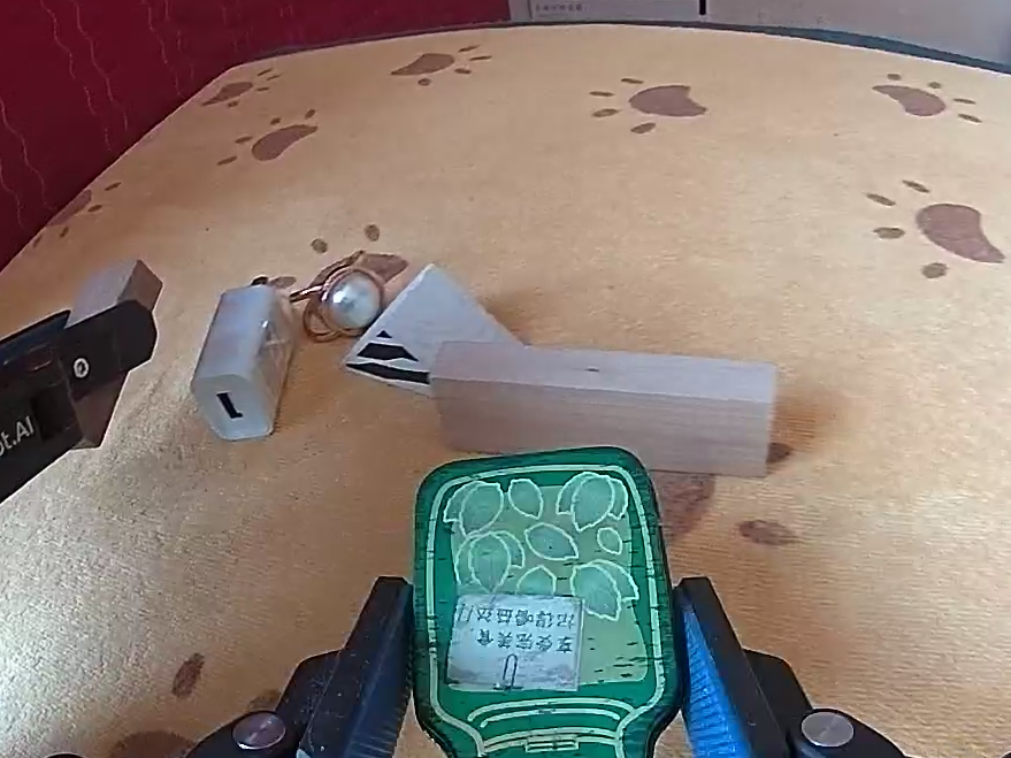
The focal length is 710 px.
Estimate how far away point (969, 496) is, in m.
0.174
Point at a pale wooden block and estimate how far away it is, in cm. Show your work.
Position in the image: (681, 413)
Opposite edges: (432, 396), (772, 420)
Size in the image = √((772 − 432)² + (420 − 396)²) = 341 px
Real size ≈ 8.9 cm
Distance from the camera = focal length × real size ÷ size in the image = 710 × 8.9 ÷ 341 = 18.5 cm
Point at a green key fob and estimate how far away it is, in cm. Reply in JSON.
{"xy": [546, 678], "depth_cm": 10.3}
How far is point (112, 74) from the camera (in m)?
0.413
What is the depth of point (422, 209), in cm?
29.5
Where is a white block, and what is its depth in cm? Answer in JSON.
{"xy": [240, 372], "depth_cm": 19.8}
